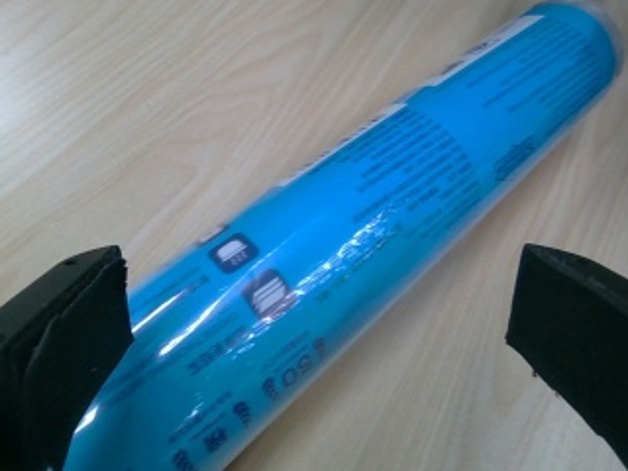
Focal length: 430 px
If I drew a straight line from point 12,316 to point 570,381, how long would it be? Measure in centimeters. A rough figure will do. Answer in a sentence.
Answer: The distance separating point 12,316 and point 570,381 is roughly 10 cm.
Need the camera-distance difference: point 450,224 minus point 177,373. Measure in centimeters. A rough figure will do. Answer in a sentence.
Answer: The extra depth of point 450,224 over point 177,373 is 6 cm.
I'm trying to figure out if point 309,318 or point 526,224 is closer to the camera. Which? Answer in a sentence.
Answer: Between point 309,318 and point 526,224, the one closer to the camera is point 309,318.
